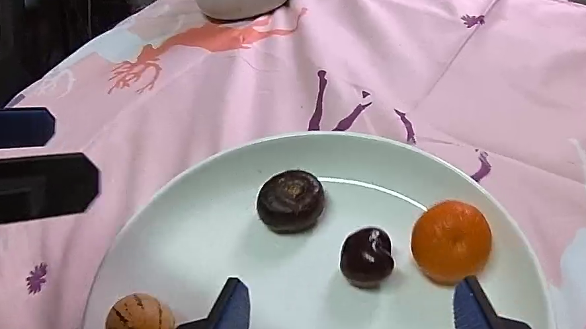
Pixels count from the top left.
(1) Does the dark round fruit at <291, 201> come in wider than 2.2 inches? (yes/no)
Solution: no
(2) Given that the big orange at <452, 234> won't move, must the dark round fruit at <291, 201> go left or right to reach it?
Solution: right
